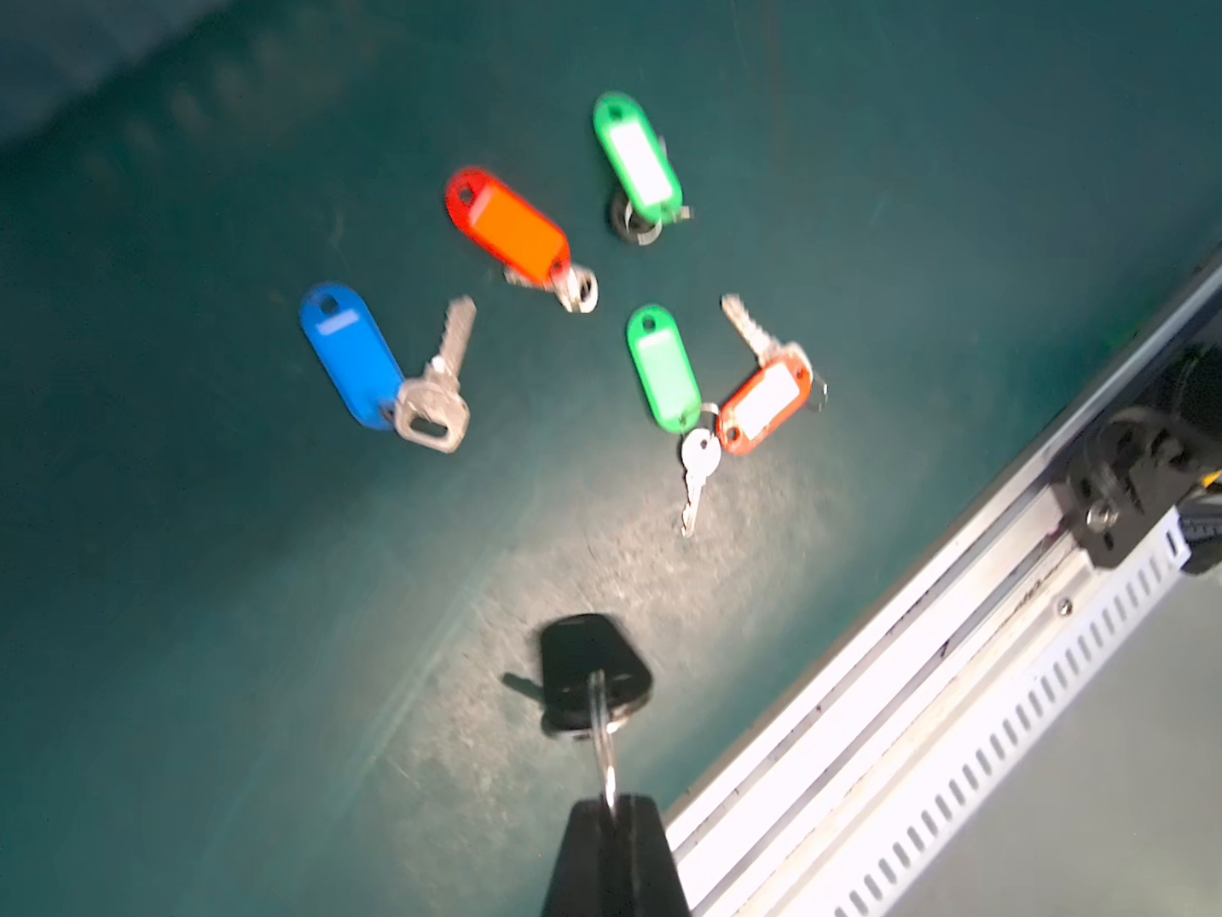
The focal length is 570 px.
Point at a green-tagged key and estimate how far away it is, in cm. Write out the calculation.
Position in the image: (655, 338)
Edge pixels: (643, 307), (686, 430)
Size in pixels = sqrt((686 - 643)^2 + (430 - 307)^2) = 130 px
Real size: about 5.1 cm
Distance from the camera = focal length * real size / size in pixels = 570 * 5.1 / 130 = 22.4 cm
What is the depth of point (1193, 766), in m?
0.373
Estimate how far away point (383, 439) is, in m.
0.209
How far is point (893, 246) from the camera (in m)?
0.267
